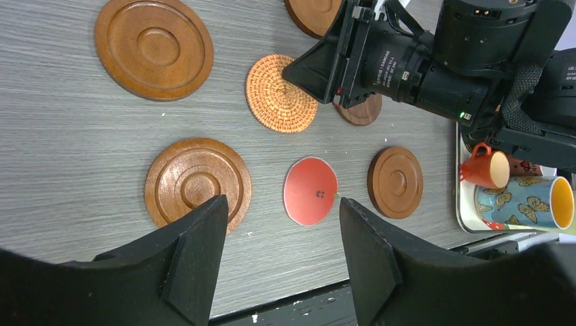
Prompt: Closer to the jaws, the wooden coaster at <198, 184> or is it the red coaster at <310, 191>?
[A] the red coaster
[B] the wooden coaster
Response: B

